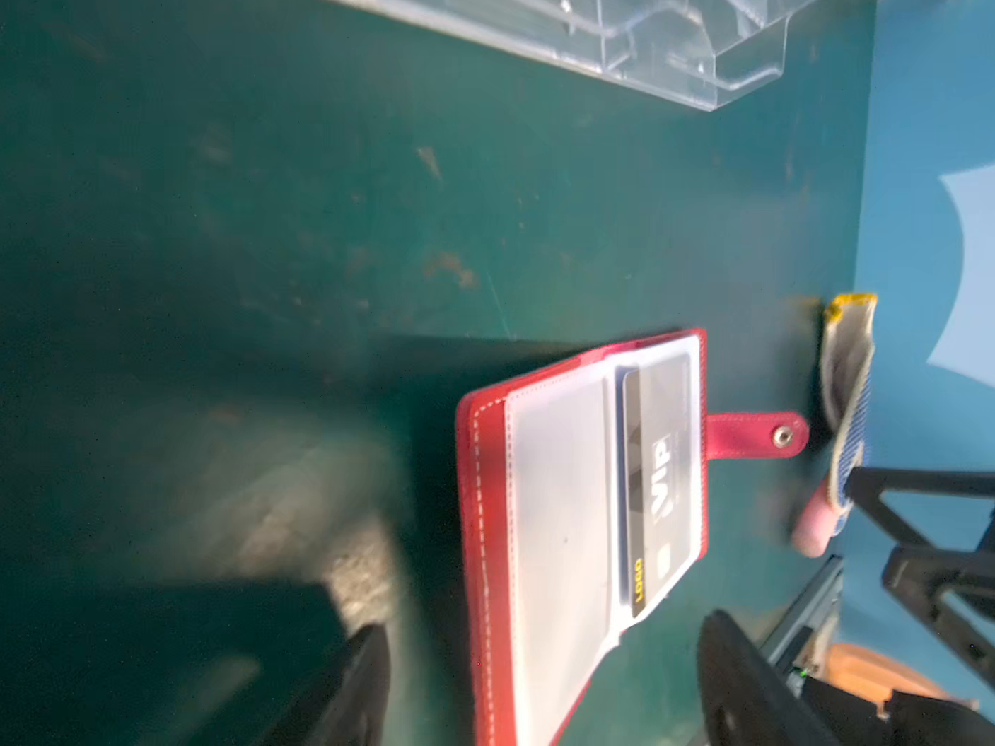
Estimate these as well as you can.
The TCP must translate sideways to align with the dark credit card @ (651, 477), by 4.0 cm right.
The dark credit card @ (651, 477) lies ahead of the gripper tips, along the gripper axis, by 7.3 cm.
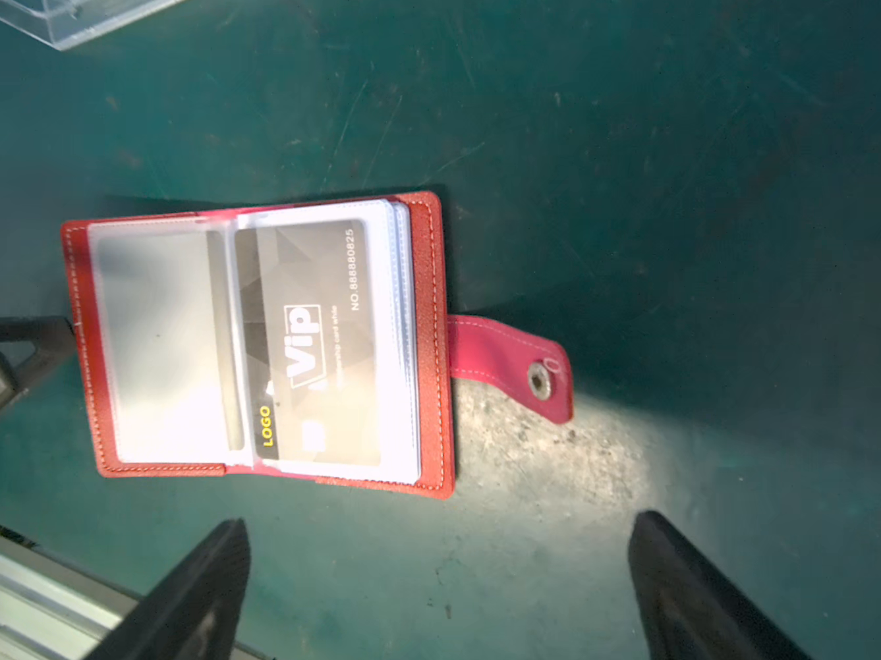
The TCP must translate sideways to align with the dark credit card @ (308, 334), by 4.4 cm left.
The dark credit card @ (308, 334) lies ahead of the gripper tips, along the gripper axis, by 8.6 cm.
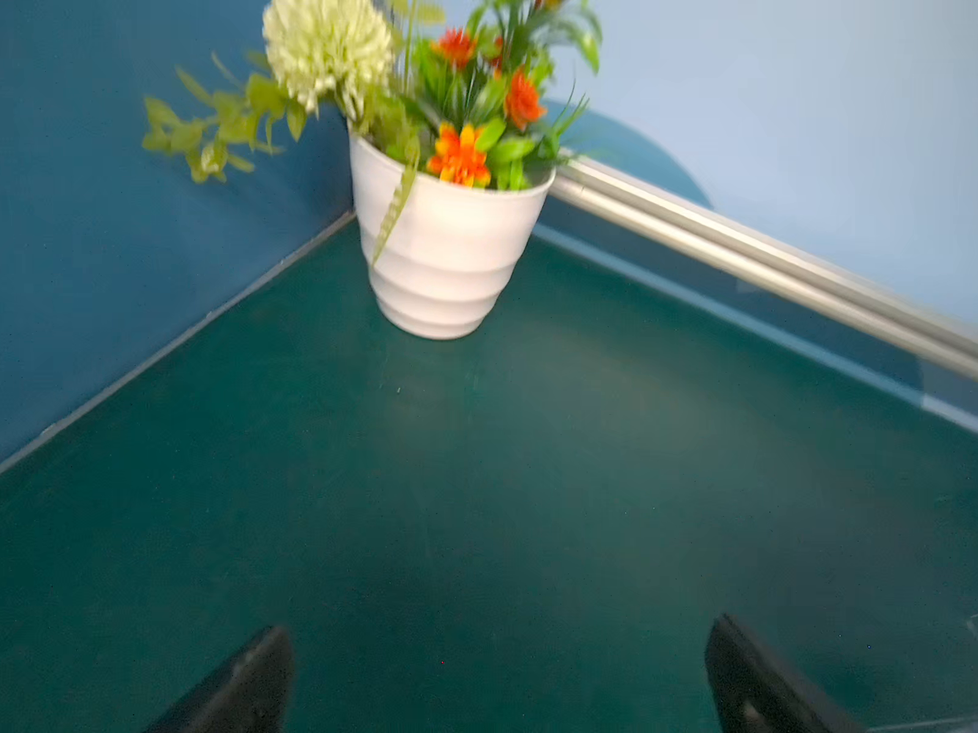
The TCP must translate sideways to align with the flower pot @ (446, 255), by 2.7 cm left.
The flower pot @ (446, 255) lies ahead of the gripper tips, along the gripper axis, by 16.9 cm.
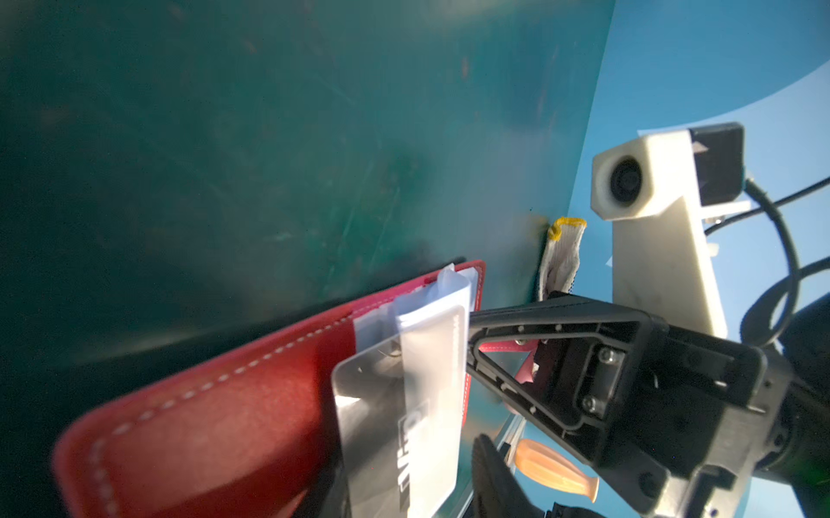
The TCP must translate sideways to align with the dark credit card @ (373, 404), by 1.2 cm left.
